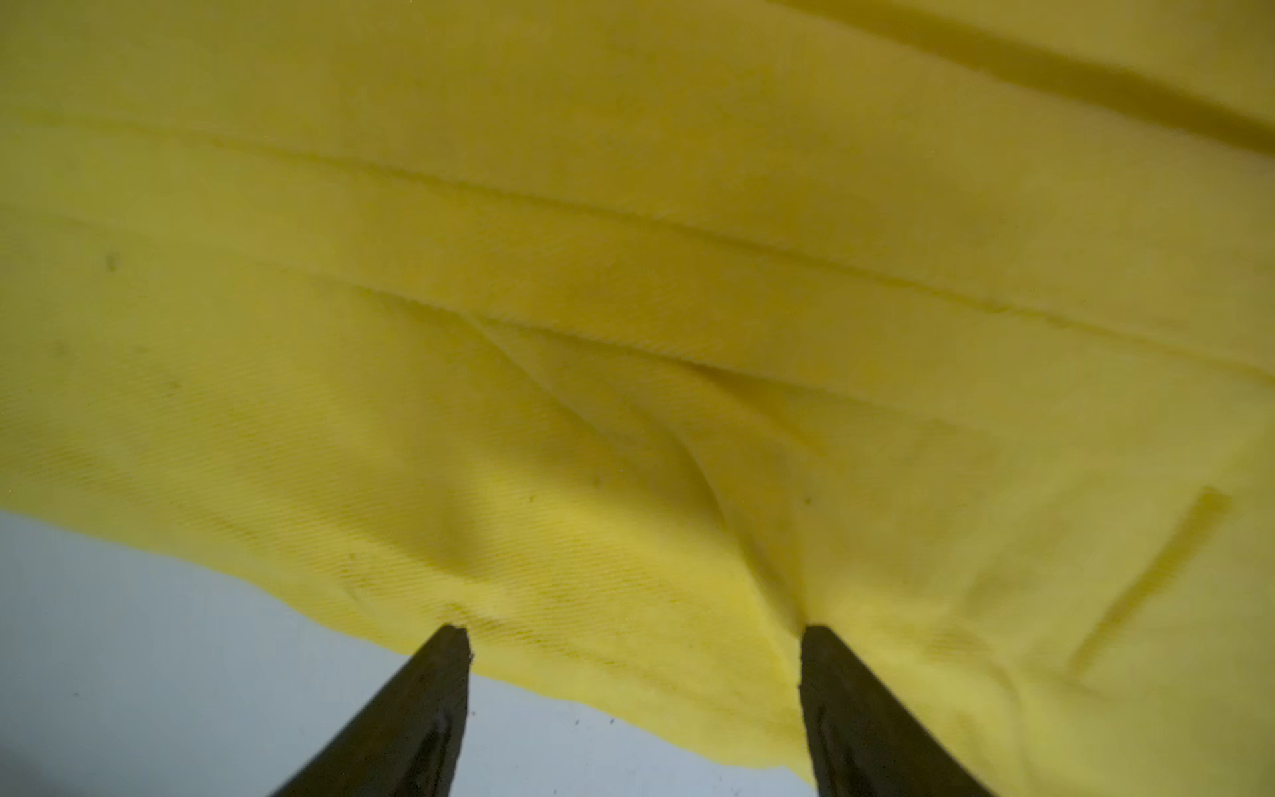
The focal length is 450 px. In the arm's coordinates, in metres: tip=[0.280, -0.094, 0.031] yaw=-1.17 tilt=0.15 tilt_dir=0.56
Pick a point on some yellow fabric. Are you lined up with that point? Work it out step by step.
Yellow fabric: at (635, 336)
Going straight down, the gripper lands at: (637, 592)
Error right in the picture ≈ 0.000 m
Error up in the picture ≈ 0.060 m
Picture right, in the arm's axes = (cos(yaw), sin(yaw)) = (cos(-1.17), sin(-1.17)) = (0.390, -0.921)
Picture up, in the arm's axes = (-sin(yaw), cos(yaw)) = (0.921, 0.390)
Move = error right × picture right + error up × picture up = 0.000 × (0.390, -0.921) + 0.060 × (0.921, 0.390) = (0.055, 0.023) m
Target = tip + move = (0.280, -0.094) + (0.055, 0.023) = (0.335, -0.071) m
Length of the move = √(0.055² + 0.023²) = 0.060 m
Lined up (within 0.02 m)? 0.060 ≥ 0.02, so no
